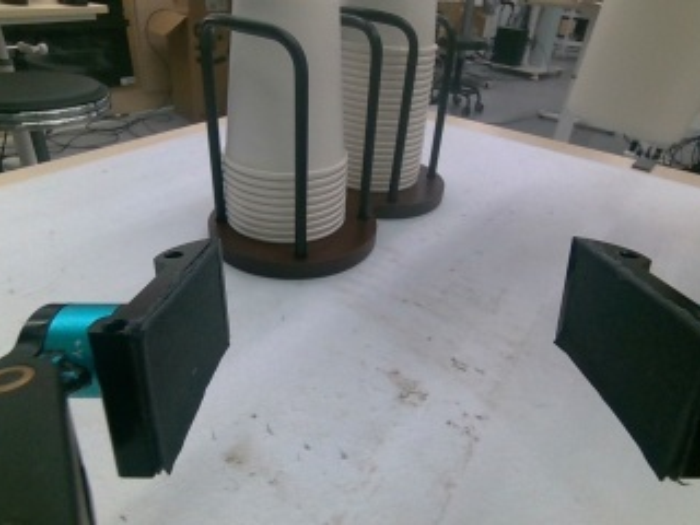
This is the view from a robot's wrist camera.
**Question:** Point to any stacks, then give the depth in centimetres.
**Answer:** (283, 141), 24.9 cm

